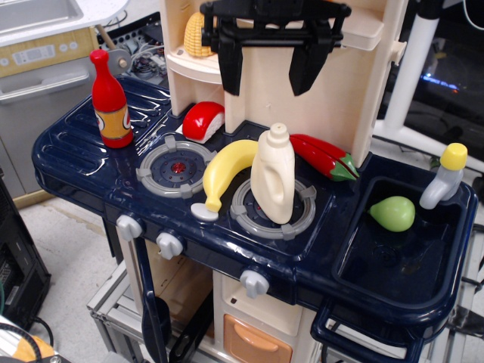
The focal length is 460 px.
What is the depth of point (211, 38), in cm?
31.6
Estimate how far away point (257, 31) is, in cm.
32.2
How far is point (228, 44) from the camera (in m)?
0.311
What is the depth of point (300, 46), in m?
0.330
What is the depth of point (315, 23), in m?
0.321
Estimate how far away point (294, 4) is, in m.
0.297
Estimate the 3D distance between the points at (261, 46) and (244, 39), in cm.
1.4
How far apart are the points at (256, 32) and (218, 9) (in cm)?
3.3
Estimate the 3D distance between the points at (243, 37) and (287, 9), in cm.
3.7
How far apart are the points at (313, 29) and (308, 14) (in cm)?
1.9
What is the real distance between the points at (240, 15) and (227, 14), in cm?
0.9
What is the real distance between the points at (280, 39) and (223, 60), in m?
0.043
